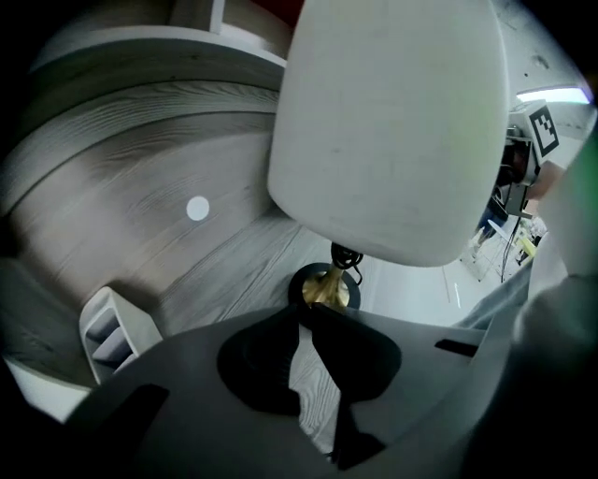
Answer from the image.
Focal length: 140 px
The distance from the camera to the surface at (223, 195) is 29 centimeters.
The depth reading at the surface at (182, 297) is 23 centimeters.
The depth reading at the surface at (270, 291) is 26 centimeters.
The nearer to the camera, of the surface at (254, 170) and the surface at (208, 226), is the surface at (208, 226).
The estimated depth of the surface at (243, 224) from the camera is 39 centimeters.
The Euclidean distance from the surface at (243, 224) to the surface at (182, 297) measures 24 centimeters.
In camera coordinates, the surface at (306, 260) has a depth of 32 centimeters.
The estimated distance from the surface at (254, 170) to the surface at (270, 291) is 30 centimeters.
